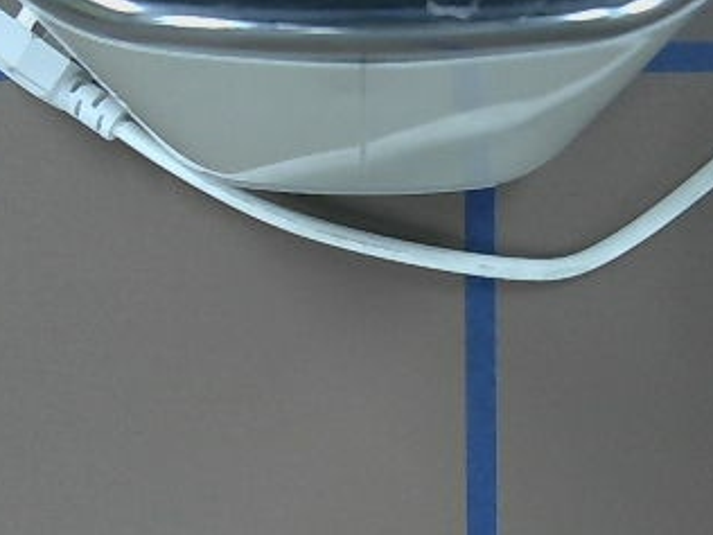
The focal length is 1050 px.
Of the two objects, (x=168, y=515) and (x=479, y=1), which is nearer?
(x=479, y=1)

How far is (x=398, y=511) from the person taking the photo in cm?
34.7

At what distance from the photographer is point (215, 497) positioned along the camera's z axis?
1.141 feet

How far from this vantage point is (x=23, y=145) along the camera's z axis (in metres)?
0.36

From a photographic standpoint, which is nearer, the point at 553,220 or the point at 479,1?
the point at 479,1

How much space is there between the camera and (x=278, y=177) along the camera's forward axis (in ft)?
0.99

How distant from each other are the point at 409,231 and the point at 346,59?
0.569ft

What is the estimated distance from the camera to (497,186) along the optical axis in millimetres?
355

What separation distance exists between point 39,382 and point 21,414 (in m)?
0.01

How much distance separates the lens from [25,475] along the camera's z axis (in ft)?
1.15

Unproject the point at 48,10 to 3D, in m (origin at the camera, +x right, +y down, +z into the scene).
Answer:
(-0.053, -0.044, 0.182)

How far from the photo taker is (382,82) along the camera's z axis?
19.9 centimetres

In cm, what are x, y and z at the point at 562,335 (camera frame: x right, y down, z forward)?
(6.9, 2.3, 35.1)

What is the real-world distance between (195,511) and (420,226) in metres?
0.12

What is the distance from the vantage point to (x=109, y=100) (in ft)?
1.10

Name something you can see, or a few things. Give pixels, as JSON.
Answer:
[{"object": "loose white cord", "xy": [637, 231]}]

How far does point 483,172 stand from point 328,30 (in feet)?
0.43
